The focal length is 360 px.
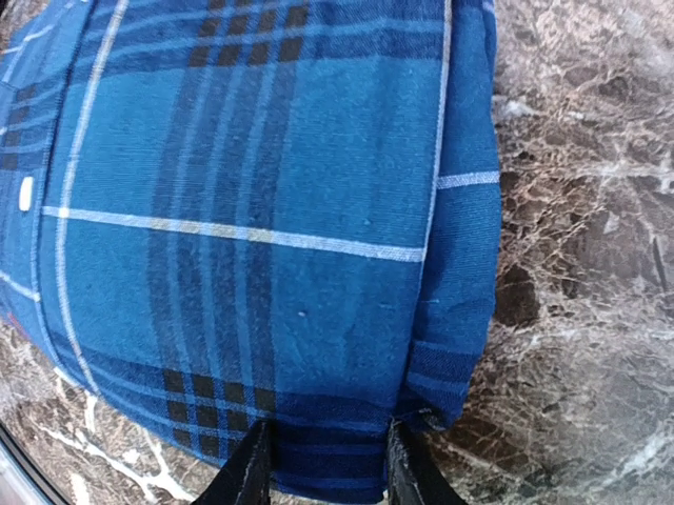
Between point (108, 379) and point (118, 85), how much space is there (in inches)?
3.81

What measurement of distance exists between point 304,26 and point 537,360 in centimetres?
11.2

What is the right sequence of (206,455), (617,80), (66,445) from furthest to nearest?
(66,445), (206,455), (617,80)

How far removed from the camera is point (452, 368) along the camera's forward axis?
0.086m

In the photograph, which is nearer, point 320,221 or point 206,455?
point 320,221

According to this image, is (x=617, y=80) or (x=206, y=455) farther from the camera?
(x=206, y=455)

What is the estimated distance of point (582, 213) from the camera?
0.084 metres

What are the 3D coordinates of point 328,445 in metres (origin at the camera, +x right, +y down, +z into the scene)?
(0.000, 0.056, 0.095)

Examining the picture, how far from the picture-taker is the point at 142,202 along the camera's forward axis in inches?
3.56

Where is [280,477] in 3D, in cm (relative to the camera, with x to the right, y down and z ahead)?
(-1.5, 7.3, 10.2)

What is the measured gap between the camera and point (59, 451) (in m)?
0.194

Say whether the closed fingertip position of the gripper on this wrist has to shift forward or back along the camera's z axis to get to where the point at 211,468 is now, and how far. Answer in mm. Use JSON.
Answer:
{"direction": "forward", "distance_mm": 41}

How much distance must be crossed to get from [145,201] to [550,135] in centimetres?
11.6

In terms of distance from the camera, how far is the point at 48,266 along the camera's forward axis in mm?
100

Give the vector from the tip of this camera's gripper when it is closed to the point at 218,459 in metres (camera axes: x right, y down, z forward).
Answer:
(-0.038, 0.018, 0.012)

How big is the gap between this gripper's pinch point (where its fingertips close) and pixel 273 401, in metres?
0.019

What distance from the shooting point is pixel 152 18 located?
8.9cm

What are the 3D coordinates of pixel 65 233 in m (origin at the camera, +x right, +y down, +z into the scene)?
(-0.086, -0.007, 0.097)

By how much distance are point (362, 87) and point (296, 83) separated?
0.017 m

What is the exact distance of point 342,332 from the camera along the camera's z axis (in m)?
0.084

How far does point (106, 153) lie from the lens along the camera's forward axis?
0.092 metres

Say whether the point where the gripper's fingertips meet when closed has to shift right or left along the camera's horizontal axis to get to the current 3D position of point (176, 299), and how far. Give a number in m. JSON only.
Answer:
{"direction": "left", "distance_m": 0.042}

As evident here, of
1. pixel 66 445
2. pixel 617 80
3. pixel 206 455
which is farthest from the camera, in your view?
pixel 66 445

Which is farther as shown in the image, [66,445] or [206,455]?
[66,445]

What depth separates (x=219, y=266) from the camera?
0.088 m

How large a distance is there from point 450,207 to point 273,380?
63 millimetres

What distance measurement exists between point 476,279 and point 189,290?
0.073 meters
